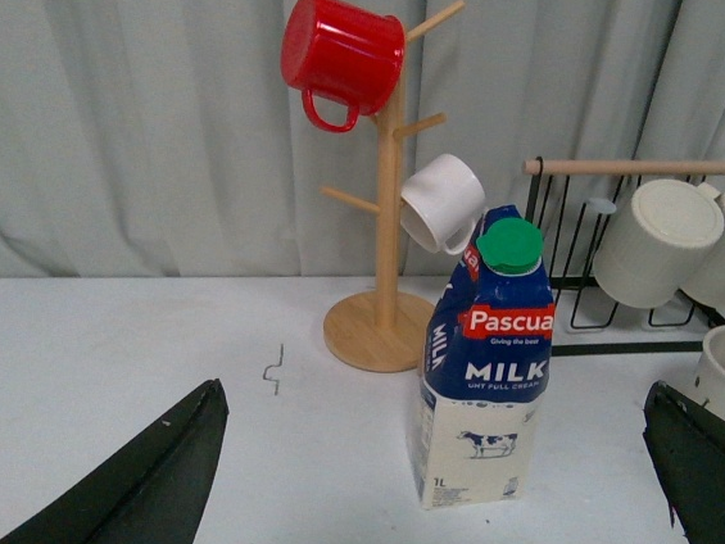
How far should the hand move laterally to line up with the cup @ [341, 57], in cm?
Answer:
Best guess: 3.4 centimetres left.
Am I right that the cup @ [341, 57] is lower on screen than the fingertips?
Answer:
No.
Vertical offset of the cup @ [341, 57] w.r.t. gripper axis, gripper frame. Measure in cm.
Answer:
Approximately 2.6 centimetres up.
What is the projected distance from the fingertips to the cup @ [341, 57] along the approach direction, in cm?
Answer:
It's 29.6 centimetres.
